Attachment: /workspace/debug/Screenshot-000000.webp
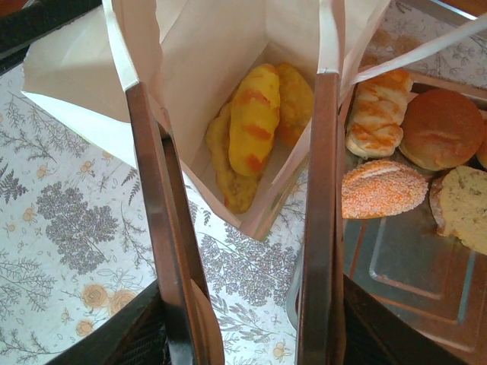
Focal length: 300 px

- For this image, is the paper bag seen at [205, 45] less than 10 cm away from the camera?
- no
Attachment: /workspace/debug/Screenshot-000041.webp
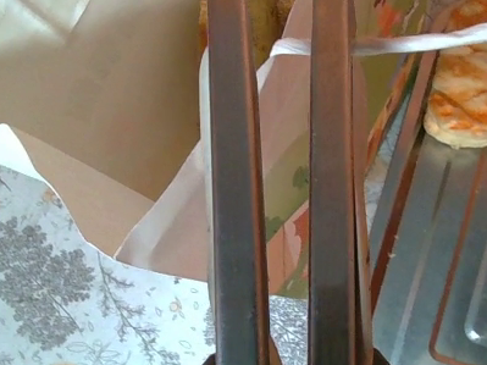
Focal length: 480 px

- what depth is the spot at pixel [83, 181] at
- about 15.0 cm
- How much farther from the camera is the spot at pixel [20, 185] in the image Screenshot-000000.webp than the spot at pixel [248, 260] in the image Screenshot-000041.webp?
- 31.7 cm
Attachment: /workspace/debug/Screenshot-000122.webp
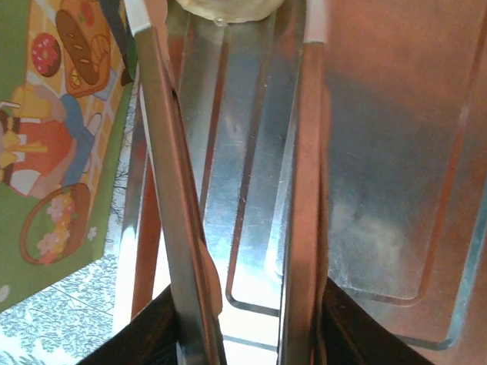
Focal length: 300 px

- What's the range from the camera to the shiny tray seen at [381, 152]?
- about 16.0 cm
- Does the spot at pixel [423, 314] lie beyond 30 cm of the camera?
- no
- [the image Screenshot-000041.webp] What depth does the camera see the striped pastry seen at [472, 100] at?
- about 32.5 cm
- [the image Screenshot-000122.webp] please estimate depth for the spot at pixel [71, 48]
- about 11.9 cm
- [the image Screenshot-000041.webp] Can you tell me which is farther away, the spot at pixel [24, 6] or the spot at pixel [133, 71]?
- the spot at pixel [133, 71]
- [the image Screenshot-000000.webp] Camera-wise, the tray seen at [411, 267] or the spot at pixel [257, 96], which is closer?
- the spot at pixel [257, 96]
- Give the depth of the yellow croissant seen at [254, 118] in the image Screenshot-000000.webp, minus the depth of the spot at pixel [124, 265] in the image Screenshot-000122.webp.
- 11.4 cm
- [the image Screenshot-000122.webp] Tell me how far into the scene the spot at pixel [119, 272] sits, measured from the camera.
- about 18.6 cm
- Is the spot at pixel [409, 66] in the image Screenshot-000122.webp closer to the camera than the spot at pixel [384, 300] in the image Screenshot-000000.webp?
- yes
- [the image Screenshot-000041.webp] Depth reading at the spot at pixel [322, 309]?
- about 7.8 cm
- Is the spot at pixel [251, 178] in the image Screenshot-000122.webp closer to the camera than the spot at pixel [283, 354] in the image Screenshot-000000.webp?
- yes
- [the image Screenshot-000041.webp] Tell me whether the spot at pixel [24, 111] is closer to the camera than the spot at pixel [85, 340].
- yes
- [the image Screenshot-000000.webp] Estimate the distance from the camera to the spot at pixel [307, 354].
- about 7.2 cm
